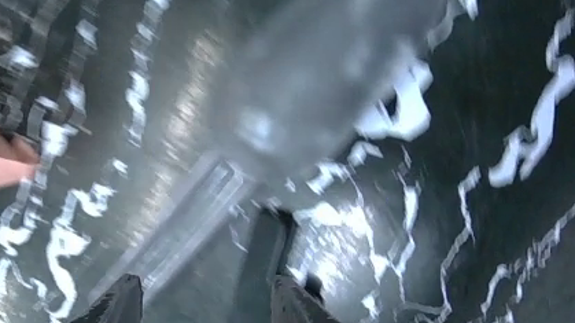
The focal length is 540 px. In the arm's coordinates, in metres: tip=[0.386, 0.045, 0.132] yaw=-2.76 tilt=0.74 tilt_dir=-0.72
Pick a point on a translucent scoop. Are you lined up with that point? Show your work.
Translucent scoop: at (327, 55)
Where the gripper would land if it went straight down: (308, 208)
Offset right in the image ≈ 0.010 m
Offset up in the image ≈ 0.069 m
Image right, in the arm's axes = (cos(yaw), sin(yaw)) = (cos(-2.76), sin(-2.76)) = (-0.928, -0.372)
Image up, in the arm's axes = (-sin(yaw), cos(yaw)) = (0.372, -0.928)
Move = offset right × image right + offset up × image up = 0.010 × (-0.928, -0.372) + 0.069 × (0.372, -0.928) = (0.016, -0.068) m
Target = tip + move = (0.386, 0.045) + (0.016, -0.068) = (0.402, -0.023) m
Distance to move = √(0.016² + (-0.068)²) = 0.070 m
Lined up (within 0.02 m)? 0.070 ≥ 0.02, so no
